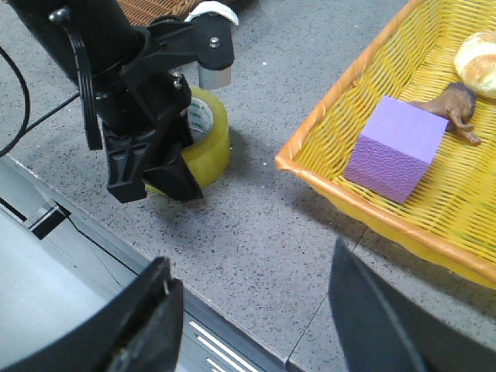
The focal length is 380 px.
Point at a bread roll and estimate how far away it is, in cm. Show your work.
Position in the image: (476, 54)
Endpoints: (475, 33), (475, 90)
Size in the image = 90 - 33 = 57 px
True size: about 6.7 cm
Distance from the camera = focal length * true size / size in the image = 380 * 6.7 / 57 = 44.7 cm
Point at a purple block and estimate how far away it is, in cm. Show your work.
Position in the image: (400, 139)
Endpoints: (375, 192), (415, 107)
Size in the image = sqrt((415 - 375)^2 + (192 - 107)^2) = 94 px
True size: about 8.2 cm
Distance from the camera = focal length * true size / size in the image = 380 * 8.2 / 94 = 33.1 cm
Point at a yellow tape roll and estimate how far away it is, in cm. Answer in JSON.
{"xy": [207, 156], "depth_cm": 35.5}
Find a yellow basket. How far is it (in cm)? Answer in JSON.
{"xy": [445, 222], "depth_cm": 33.9}
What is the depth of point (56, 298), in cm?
115.3
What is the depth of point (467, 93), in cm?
39.9
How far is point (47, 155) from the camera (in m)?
0.414
